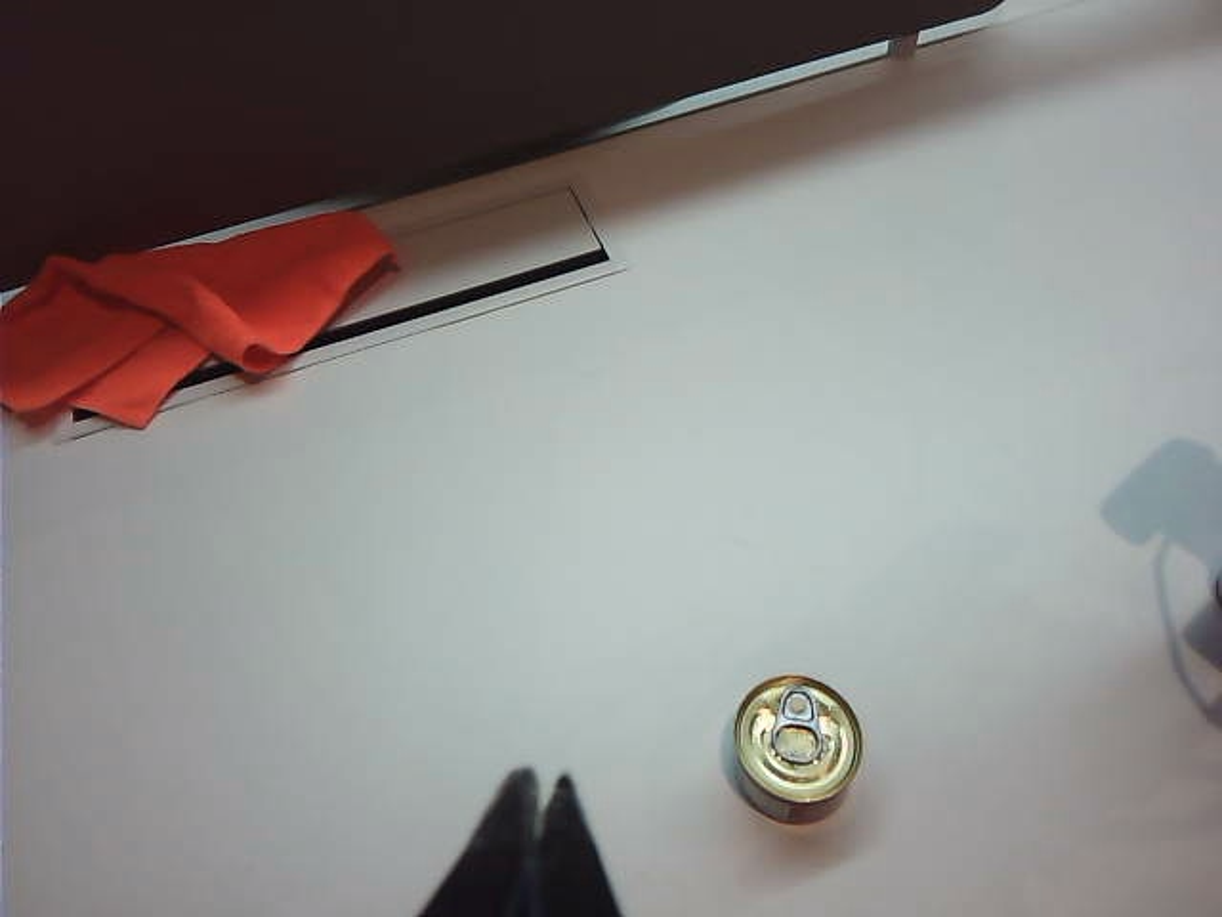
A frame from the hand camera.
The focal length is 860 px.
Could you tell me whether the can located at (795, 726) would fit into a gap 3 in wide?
yes

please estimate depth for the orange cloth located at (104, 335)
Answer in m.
0.608 m

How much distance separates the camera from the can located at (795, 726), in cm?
34.2 cm

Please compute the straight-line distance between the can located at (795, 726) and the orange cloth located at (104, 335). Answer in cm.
54.2 cm

